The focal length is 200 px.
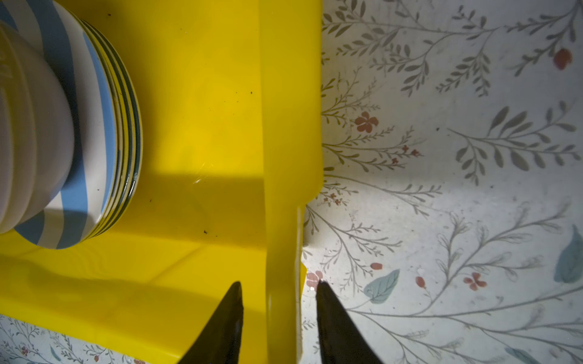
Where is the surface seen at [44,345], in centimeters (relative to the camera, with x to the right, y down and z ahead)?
(-35.2, 23.5, 30.3)

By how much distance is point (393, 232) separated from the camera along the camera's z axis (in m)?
0.152

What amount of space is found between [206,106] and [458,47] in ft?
0.609

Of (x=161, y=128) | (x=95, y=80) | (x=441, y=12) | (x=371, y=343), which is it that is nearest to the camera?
(x=371, y=343)

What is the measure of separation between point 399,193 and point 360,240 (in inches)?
1.72

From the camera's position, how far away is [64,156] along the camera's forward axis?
15.2 cm

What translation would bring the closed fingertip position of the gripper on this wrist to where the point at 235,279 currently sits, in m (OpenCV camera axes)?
(-0.030, 0.015, 0.046)

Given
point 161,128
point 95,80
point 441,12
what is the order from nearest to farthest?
1. point 441,12
2. point 95,80
3. point 161,128

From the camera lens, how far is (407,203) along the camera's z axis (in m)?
0.147

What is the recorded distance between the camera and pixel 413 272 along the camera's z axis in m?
0.151

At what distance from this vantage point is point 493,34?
124 millimetres

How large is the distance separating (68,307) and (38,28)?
0.206m

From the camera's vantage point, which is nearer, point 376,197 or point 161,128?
point 376,197

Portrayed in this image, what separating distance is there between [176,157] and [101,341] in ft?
0.432

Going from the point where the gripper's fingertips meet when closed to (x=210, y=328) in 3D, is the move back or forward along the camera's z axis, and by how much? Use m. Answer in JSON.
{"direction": "back", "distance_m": 0.028}

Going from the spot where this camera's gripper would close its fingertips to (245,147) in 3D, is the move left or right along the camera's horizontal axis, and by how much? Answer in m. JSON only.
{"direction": "left", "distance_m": 0.029}

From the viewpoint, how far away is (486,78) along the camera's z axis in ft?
0.416

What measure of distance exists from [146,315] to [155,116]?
0.158m

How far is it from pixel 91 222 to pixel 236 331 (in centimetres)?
16.7

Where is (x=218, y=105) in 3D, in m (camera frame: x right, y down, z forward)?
(-0.054, -0.058, 0.176)

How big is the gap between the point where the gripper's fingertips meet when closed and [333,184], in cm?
9.1

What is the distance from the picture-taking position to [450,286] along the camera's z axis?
0.477 ft

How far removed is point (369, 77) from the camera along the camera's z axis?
0.145m

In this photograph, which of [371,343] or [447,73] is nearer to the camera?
[371,343]

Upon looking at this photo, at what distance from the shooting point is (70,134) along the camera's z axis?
15.5 cm

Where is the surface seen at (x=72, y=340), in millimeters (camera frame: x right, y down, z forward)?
(-289, 212, 282)
